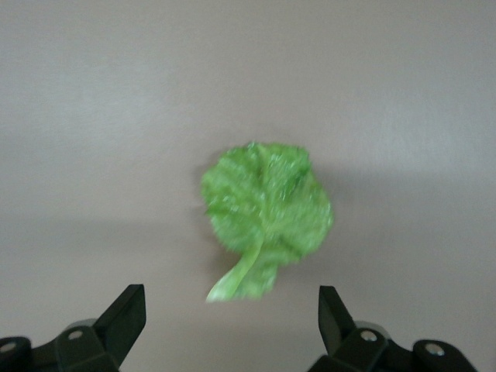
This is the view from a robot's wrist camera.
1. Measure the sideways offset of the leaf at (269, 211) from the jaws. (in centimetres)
2.8 centimetres to the right or so.
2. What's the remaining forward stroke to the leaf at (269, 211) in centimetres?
12.1 centimetres along the approach axis.
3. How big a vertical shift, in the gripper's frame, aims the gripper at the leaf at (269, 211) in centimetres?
The leaf at (269, 211) is 3.1 centimetres up.
